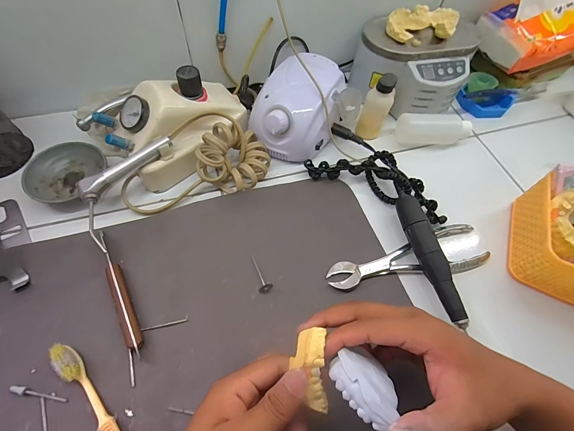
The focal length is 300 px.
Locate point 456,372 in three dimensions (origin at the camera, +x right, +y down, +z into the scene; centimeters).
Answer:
(11.2, 10.4, 19.7)

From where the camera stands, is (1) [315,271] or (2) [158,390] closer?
(2) [158,390]

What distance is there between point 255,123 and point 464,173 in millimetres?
359

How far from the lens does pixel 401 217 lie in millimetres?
349

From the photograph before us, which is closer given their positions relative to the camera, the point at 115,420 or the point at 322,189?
the point at 115,420

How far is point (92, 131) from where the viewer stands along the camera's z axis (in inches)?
14.69

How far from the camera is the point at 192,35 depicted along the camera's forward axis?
1.380 ft

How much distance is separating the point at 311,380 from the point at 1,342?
290mm

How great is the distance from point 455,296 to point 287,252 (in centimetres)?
18.1

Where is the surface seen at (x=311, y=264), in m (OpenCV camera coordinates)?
(0.027, 0.055, 0.337)

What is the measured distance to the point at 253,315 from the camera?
30.4cm

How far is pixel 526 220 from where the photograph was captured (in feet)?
1.16

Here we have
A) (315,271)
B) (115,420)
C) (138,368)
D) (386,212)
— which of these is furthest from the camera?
(386,212)

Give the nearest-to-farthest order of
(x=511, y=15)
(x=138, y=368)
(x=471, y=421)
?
(x=471, y=421) → (x=138, y=368) → (x=511, y=15)

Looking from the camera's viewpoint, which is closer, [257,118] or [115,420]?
[115,420]

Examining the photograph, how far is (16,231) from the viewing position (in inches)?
13.43

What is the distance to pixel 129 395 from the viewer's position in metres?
0.26

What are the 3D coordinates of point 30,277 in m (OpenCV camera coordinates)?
(-0.267, 0.064, 0.309)

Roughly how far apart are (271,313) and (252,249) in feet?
0.25

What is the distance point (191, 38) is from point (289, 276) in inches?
14.06

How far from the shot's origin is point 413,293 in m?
0.33

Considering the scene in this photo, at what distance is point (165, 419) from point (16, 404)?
0.12 metres

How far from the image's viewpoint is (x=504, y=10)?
480mm
